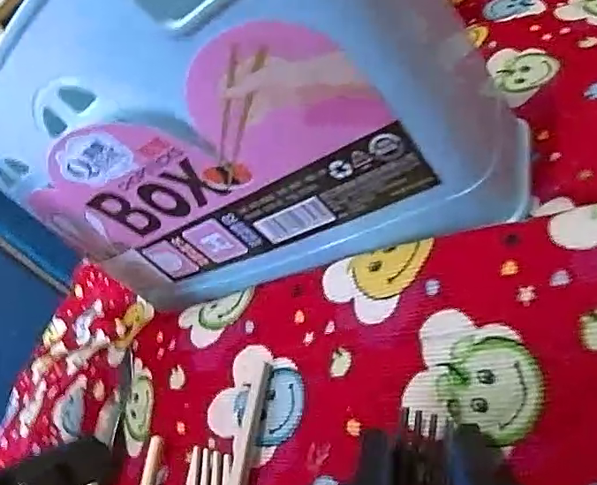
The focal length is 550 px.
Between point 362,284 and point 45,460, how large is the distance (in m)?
0.144

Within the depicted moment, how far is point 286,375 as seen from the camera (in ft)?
0.540

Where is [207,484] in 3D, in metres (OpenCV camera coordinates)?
(-0.031, 0.073, 0.155)

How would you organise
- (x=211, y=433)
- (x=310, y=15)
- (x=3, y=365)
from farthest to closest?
1. (x=3, y=365)
2. (x=211, y=433)
3. (x=310, y=15)

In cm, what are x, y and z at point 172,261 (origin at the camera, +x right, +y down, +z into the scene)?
(-4.9, 0.6, 20.7)

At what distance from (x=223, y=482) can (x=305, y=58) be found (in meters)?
0.121

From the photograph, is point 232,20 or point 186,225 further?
point 186,225

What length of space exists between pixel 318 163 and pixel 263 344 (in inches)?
2.54

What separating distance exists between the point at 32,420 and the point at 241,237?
220 mm

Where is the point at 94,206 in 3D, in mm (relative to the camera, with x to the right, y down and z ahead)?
(-76, -14, 189)

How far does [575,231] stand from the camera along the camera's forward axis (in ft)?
0.371

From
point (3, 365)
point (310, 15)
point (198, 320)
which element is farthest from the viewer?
point (3, 365)

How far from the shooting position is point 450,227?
0.156 m

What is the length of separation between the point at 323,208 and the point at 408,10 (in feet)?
0.208

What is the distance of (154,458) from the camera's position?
0.574 feet

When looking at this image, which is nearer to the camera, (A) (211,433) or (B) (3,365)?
(A) (211,433)

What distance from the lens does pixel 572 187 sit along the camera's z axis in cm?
14.6

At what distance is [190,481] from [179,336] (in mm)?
62

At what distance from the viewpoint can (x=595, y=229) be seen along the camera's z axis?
0.109 meters

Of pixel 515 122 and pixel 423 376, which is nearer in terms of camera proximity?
pixel 423 376

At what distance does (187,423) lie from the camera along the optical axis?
18.0 centimetres

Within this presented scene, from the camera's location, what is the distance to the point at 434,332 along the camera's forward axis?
13.1 cm

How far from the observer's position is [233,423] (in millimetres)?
166
